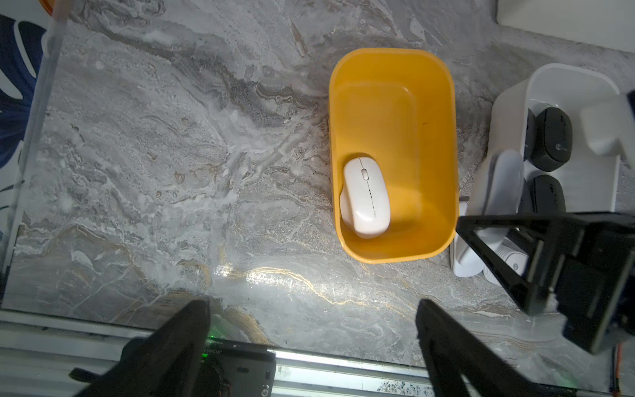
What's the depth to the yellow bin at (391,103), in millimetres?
342 millimetres
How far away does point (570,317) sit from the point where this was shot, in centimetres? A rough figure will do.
14 centimetres
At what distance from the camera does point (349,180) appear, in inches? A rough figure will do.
12 inches
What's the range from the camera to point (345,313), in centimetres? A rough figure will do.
33 centimetres
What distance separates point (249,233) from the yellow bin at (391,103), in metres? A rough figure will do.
0.28 metres
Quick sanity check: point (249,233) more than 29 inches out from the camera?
nope
